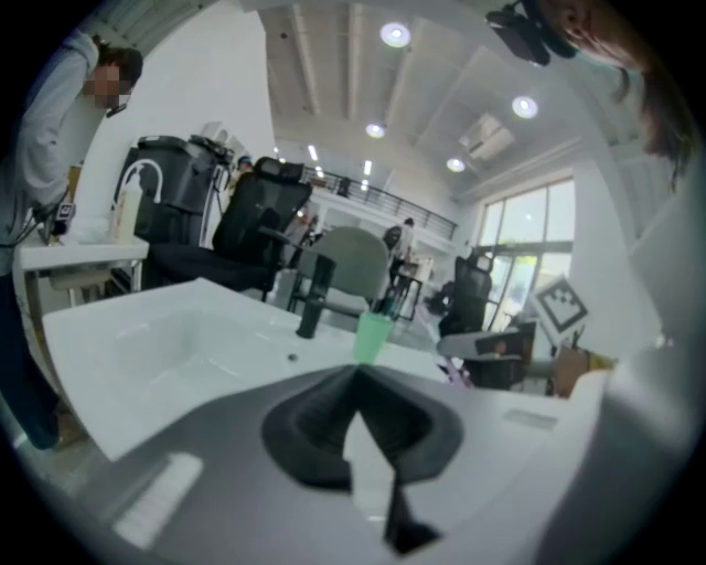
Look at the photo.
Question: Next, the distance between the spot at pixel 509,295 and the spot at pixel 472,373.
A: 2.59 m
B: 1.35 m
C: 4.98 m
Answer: C

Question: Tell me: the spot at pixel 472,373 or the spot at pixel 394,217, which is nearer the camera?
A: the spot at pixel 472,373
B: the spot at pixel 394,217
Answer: A

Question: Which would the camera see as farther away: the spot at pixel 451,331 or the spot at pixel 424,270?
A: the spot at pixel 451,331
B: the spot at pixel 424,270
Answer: B

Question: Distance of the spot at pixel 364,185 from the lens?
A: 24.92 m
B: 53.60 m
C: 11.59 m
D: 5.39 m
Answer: D

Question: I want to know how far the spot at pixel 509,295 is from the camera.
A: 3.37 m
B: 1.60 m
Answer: A

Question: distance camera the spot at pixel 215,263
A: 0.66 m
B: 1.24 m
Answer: A

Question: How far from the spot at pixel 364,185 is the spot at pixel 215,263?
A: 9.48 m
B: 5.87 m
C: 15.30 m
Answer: B

